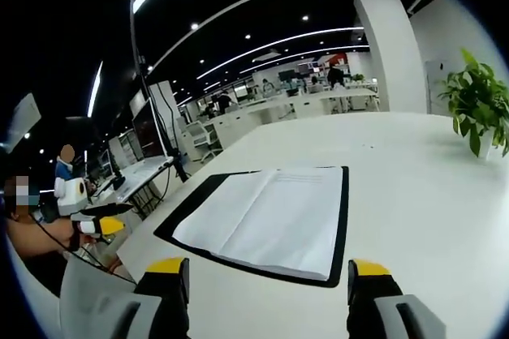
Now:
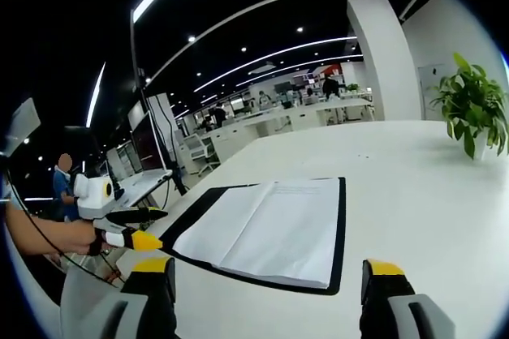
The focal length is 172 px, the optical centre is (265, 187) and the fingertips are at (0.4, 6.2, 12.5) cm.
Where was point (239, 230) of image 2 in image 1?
[239, 218]
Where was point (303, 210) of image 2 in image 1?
[304, 199]
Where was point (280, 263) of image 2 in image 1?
[280, 254]
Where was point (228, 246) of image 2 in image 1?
[227, 235]
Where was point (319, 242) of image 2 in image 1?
[320, 233]
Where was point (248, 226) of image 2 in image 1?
[248, 214]
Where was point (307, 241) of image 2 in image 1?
[308, 231]
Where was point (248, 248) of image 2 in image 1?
[247, 237]
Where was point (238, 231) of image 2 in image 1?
[238, 219]
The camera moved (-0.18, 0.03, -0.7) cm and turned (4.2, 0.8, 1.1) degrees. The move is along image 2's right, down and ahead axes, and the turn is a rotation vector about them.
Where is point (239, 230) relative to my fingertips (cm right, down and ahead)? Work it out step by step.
In image 1: (239, 218)
Lens distortion: small
Corrected for the turn = (239, 218) rotated by (-4.2, -0.8, -1.1) degrees = (237, 232)
Parallax in x = 237 − 239 = -2 px, too small to triangulate
Depth ≈ 35.7 cm
Right of the camera ≈ -5.7 cm
Down from the camera ≈ 9.2 cm
From the fingertips = (right, down, depth) − fingertips = (-5.7, 9.2, 35.7) − (0.4, 6.2, 12.5) = (-6.1, 3.0, 23.2) cm
Between the fingers? no
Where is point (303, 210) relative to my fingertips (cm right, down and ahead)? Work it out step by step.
In image 1: (304, 199)
Lens distortion: small
Corrected for the turn = (304, 199) rotated by (-4.2, -0.8, -1.1) degrees = (302, 211)
Parallax in x = 302 − 303 = -1 px, too small to triangulate
Depth ≈ 35.2 cm
Right of the camera = (x − centre x) × depth ÷ focal length = (303 − 265) × 35.2 ÷ 172 = 7.8 cm
Down from the camera = (y − centre y) × depth ÷ focal length = (210 − 187) × 35.2 ÷ 172 = 4.7 cm
From the fingertips = (right, down, depth) − fingertips = (7.8, 4.7, 35.2) − (0.4, 6.2, 12.5) = (7.4, -1.5, 22.7) cm
Between the fingers? no
